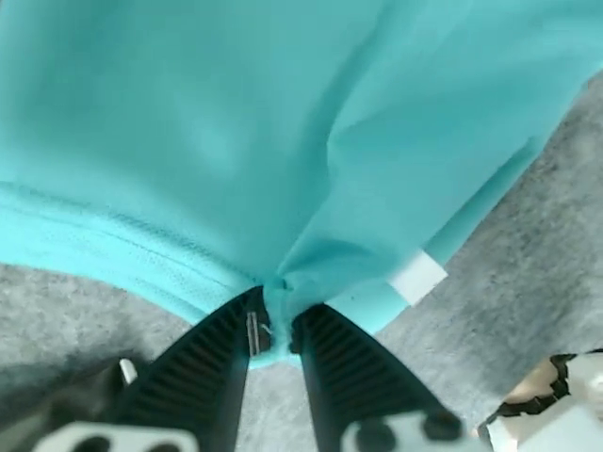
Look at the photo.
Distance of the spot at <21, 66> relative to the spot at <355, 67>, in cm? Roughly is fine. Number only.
9
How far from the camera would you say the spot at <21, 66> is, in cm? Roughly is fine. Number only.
11
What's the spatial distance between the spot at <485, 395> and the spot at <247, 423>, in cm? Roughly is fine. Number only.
12
